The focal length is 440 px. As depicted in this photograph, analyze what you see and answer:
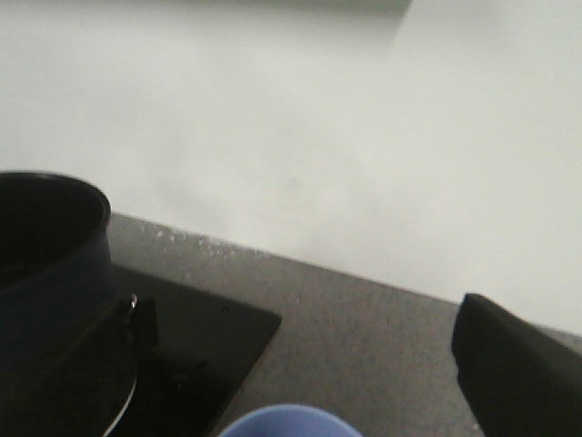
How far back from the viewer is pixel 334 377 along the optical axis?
1.214 feet

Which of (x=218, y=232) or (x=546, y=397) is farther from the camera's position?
(x=218, y=232)

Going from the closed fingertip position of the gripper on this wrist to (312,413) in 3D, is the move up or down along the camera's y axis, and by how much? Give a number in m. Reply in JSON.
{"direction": "down", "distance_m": 0.067}

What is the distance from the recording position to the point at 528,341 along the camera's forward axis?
0.286 ft

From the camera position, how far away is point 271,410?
0.219 m

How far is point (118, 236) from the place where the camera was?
550mm

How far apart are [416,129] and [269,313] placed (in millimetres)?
219

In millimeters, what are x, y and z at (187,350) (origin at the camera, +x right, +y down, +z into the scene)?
(-92, 121, 384)

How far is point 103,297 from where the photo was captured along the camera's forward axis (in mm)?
296

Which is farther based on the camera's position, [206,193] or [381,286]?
[206,193]

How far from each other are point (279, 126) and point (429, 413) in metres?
0.288

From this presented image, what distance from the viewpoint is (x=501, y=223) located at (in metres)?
0.410

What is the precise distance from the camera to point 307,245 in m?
0.500

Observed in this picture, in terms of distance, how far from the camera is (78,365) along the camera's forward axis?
0.082 metres

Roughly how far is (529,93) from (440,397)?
9.89 inches

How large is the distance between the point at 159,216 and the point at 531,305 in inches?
16.98

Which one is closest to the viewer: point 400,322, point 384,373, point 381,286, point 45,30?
point 384,373

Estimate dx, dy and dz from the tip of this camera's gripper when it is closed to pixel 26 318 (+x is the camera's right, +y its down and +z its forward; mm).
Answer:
(-145, 27, 126)

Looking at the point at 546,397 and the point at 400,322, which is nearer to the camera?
the point at 546,397

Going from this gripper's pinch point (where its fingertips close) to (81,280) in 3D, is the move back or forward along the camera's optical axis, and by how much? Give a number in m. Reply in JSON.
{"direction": "forward", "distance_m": 0.151}

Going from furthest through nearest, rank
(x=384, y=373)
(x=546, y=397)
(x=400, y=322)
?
(x=400, y=322) > (x=384, y=373) > (x=546, y=397)

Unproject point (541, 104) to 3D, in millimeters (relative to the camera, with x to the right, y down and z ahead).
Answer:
(197, -83, 358)

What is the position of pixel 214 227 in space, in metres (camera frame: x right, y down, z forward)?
(-0.098, 0.022, 0.542)

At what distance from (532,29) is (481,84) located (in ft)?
0.167

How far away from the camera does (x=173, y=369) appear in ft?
1.198

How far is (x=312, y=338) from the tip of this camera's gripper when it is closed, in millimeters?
304

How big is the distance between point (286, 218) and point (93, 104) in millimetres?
267
